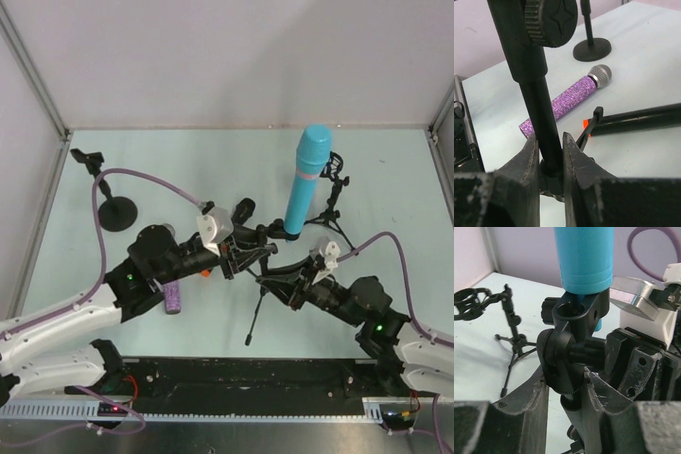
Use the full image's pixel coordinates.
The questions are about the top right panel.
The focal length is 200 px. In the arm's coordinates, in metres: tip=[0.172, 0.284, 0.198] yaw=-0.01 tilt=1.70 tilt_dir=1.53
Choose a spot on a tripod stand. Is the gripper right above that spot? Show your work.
Tripod stand: at (540, 108)
Spot straight below the gripper: (552, 137)
Gap right in the picture ≈ 0.005 m (measured parallel to the ground, though from here the point appears left of the landing spot)
Gap up in the picture ≈ -0.016 m (measured parallel to the ground, though from here the point appears above the landing spot)
Picture right, in the arm's axes = (cos(yaw), sin(yaw)) = (cos(-0.01), sin(-0.01)) = (1.000, -0.010)
Picture up, in the arm's axes = (-sin(yaw), cos(yaw)) = (0.010, 1.000)
Move = gap right × picture right + gap up × picture up = 0.005 × (1.000, -0.010) + (-0.016) × (0.010, 1.000) = (0.005, -0.016) m
Target = tip + move = (0.172, 0.284) + (0.005, -0.016) = (0.177, 0.268) m
Distance to move = √(0.005² + (-0.016)²) = 0.017 m
Lined up (within 0.02 m)? 0.017 < 0.02, so yes
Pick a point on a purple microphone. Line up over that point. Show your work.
Purple microphone: at (564, 101)
Spot straight below the gripper: (552, 137)
Gap right in the picture ≈ -0.019 m (measured parallel to the ground, though from here the point appears right of the landing spot)
Gap up in the picture ≈ 0.225 m
Picture right, in the arm's axes = (cos(yaw), sin(yaw)) = (cos(-0.01), sin(-0.01)) = (1.000, -0.010)
Picture up, in the arm's axes = (-sin(yaw), cos(yaw)) = (0.010, 1.000)
Move = gap right × picture right + gap up × picture up = -0.019 × (1.000, -0.010) + 0.225 × (0.010, 1.000) = (-0.017, 0.225) m
Target = tip + move = (0.172, 0.284) + (-0.017, 0.225) = (0.155, 0.509) m
Distance to move = √((-0.017)² + 0.225²) = 0.226 m
Lined up before moving (within 0.02 m)? 0.226 ≥ 0.02, so no
